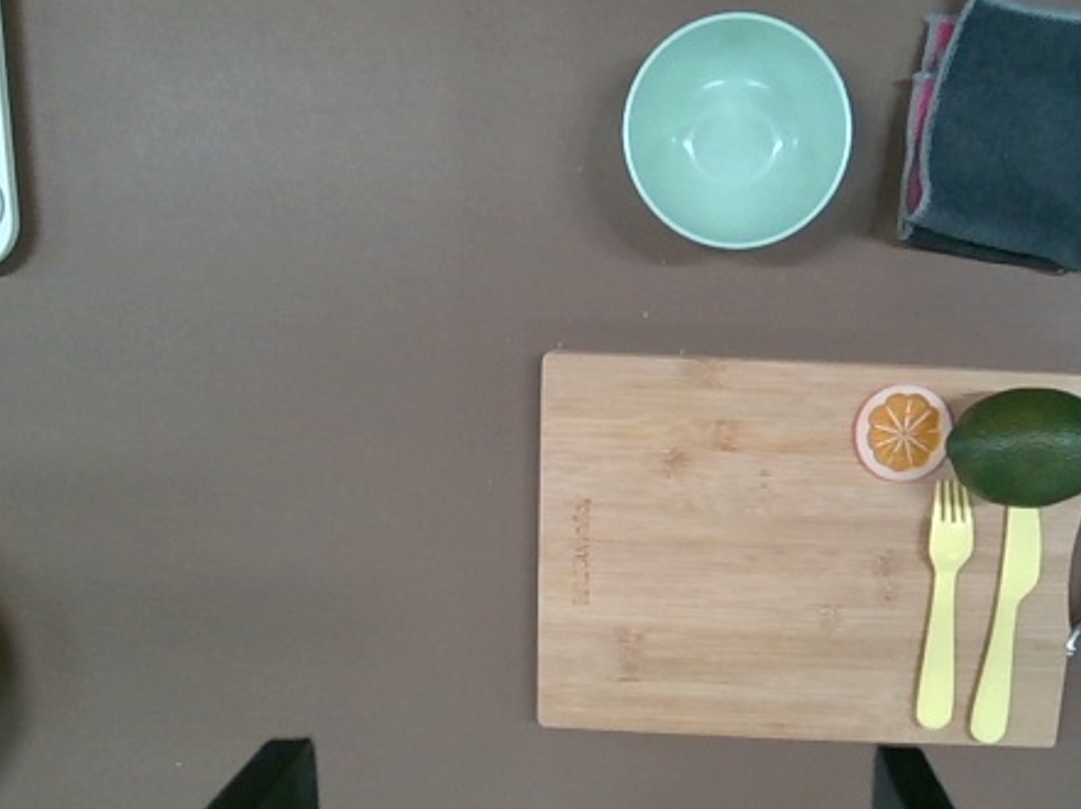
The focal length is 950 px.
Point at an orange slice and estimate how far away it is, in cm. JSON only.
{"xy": [901, 421], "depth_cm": 55.6}
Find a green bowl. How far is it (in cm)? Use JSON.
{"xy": [739, 108], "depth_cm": 53.3}
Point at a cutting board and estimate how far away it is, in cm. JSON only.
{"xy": [739, 580], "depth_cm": 58.0}
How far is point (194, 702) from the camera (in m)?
0.618
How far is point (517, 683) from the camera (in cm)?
60.9
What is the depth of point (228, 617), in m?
0.607
